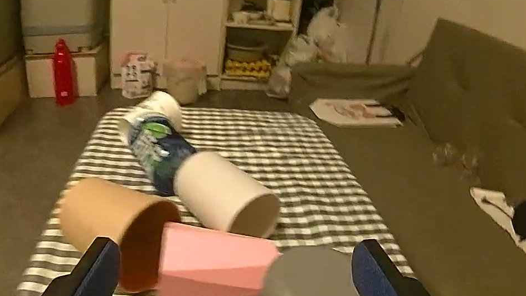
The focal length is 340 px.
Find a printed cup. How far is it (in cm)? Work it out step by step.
Position in the image: (154, 142)
Opposite edges: (142, 169), (180, 134)
Span in the image = sqrt((180 - 142)^2 + (169 - 134)^2) = 52 px
Real span: about 6.1 cm
Distance = focal length * real span / span in the image = 340 * 6.1 / 52 = 39.9 cm
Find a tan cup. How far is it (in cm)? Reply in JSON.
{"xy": [120, 231], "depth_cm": 24.1}
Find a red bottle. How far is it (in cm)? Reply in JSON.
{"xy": [63, 73], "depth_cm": 179.3}
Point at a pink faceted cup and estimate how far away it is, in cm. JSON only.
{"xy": [214, 268], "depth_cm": 25.3}
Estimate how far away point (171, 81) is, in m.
1.922
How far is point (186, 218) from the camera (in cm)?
37.3
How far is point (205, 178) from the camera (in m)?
0.343
